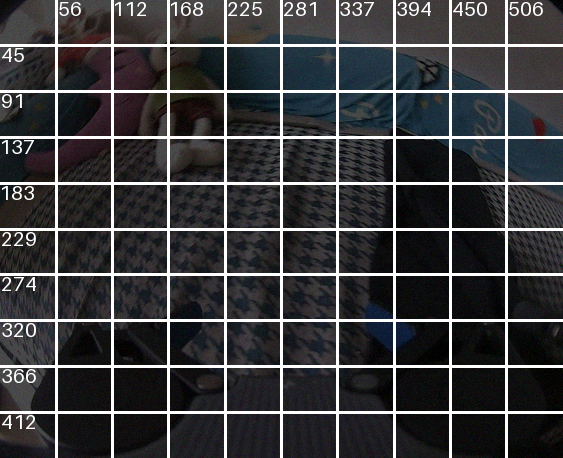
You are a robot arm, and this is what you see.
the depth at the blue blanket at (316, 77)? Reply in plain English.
The z-distance from the camera to the blue blanket at (316, 77) is 16.9 in.
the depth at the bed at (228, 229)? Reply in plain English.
In this image, the depth of the bed at (228, 229) is roughly 11.4 in.
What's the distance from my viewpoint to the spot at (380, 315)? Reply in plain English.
The camera is separated from the spot at (380, 315) by 4.6 in.
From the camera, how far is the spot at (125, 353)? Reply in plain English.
The distance between the lens and the spot at (125, 353) is 3.1 in.
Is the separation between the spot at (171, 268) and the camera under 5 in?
nope
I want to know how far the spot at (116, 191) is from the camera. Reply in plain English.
From the viewpoint of this photo, the spot at (116, 191) is 12.2 in away.
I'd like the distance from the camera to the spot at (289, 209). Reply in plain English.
The picture puts the spot at (289, 209) at a depth of 11.9 in.
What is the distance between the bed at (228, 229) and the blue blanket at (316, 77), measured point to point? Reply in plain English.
The segment joining the bed at (228, 229) and the blue blanket at (316, 77) has a length of 13.8 in.
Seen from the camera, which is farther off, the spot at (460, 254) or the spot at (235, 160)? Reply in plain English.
Of the two, the spot at (460, 254) and the spot at (235, 160), the farther is the spot at (235, 160).
